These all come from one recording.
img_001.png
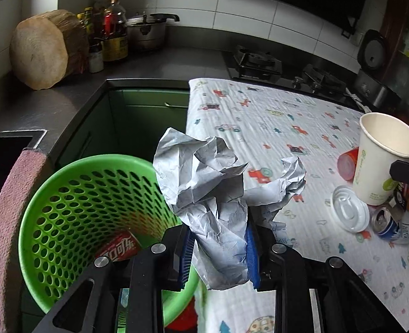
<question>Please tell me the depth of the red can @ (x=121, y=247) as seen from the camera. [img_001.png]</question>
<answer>35.1 cm.</answer>
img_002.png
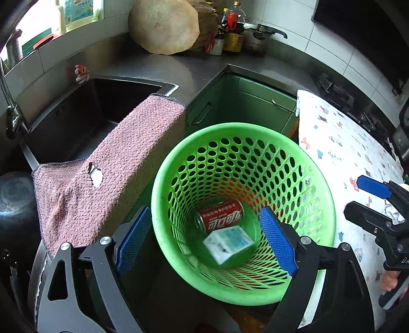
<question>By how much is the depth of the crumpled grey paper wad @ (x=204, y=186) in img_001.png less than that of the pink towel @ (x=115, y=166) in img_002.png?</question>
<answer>12.2 cm.</answer>
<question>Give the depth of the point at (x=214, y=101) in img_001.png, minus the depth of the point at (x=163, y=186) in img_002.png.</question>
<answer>27.8 cm.</answer>
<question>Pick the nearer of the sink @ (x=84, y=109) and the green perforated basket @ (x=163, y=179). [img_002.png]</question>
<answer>The green perforated basket.</answer>
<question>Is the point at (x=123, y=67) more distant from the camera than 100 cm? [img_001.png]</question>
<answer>No.</answer>
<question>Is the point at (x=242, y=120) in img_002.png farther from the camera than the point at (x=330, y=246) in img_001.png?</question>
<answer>Yes.</answer>
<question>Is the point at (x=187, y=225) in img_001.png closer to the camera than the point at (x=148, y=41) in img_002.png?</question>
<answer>Yes.</answer>
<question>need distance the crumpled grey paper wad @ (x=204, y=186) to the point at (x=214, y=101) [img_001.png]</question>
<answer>40.7 cm.</answer>
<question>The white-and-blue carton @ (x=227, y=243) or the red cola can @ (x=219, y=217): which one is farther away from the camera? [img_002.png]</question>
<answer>The red cola can.</answer>
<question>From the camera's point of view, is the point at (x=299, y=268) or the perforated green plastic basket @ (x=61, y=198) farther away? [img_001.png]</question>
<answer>The perforated green plastic basket @ (x=61, y=198).</answer>
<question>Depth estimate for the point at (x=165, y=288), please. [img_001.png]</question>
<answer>6.7 cm.</answer>
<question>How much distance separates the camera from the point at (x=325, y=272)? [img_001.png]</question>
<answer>5.8 cm.</answer>
